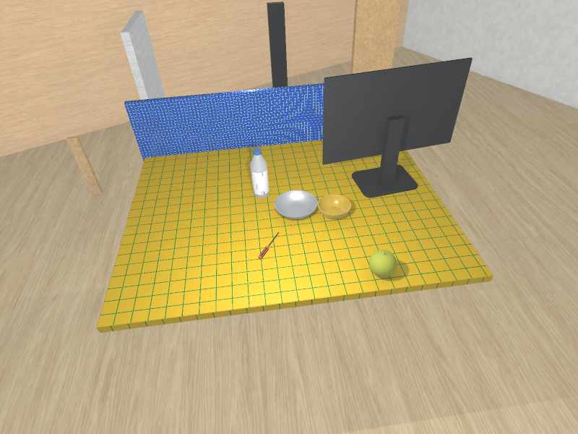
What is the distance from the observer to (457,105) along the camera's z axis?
4.517ft

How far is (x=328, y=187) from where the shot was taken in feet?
4.943

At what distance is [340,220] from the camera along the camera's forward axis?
1.360m

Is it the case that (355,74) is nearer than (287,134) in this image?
Yes

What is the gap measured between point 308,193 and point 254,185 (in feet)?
0.663

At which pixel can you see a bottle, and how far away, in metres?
(259, 174), 1.403 metres

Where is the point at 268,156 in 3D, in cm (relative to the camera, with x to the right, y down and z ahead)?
(-9.0, -26.5, 169.5)

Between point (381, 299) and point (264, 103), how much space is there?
1200 mm

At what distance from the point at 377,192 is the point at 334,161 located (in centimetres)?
20.7

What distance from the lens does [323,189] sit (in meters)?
1.497

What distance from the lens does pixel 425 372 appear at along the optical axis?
69.95 inches

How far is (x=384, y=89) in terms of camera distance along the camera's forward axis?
1.262 metres

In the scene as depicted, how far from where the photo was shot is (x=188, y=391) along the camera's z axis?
175.4 cm

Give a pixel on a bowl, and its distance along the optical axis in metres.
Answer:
[295,204], 1.431 metres

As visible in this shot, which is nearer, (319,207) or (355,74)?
(355,74)

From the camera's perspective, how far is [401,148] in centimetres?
143.6

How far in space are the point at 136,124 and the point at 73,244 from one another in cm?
131.2

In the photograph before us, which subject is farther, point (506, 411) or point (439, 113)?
point (506, 411)

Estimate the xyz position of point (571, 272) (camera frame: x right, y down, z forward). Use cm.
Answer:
(159.9, 31.3, 218.4)

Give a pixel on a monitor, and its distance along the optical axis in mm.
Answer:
(391, 118), 1326 mm
